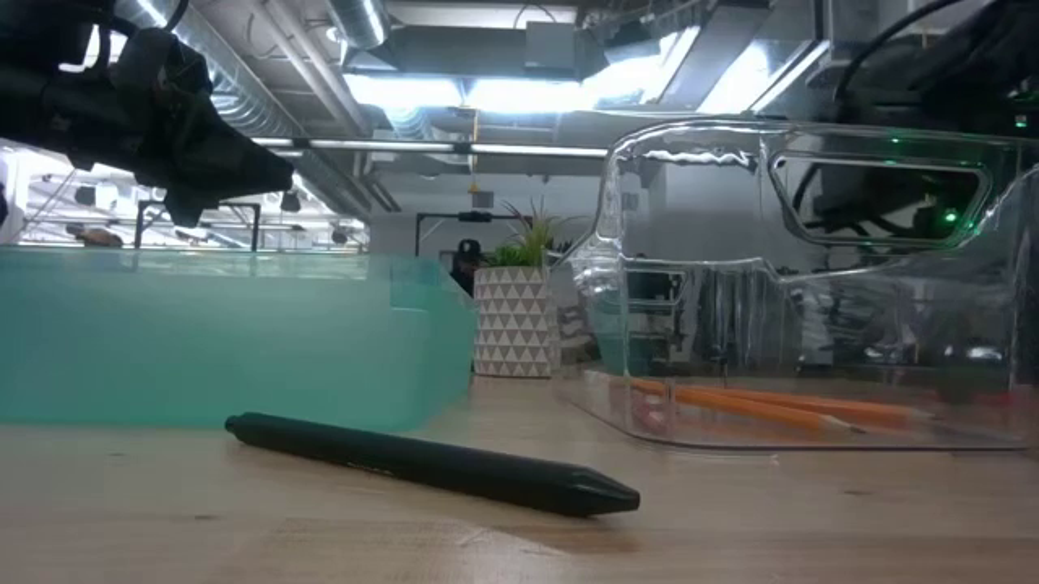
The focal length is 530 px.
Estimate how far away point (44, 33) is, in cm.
36.5
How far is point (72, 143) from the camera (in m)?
0.366
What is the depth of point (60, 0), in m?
0.362
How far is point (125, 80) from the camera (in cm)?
31.2
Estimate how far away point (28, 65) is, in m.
0.358
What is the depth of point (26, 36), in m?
0.360
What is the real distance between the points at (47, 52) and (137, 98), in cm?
12.7
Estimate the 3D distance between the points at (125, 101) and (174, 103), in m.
0.052
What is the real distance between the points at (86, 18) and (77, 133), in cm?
8.9
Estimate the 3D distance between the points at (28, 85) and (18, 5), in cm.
5.2
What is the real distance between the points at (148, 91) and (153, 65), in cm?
1.9
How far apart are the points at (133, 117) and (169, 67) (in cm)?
3.8
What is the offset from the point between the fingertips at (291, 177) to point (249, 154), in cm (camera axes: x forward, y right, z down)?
-2.7, -2.0, -1.1
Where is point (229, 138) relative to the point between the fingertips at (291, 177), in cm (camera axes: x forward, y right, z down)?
-3.0, -3.4, -2.3
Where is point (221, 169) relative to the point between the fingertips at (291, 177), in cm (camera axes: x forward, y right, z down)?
-3.9, -3.5, 0.2
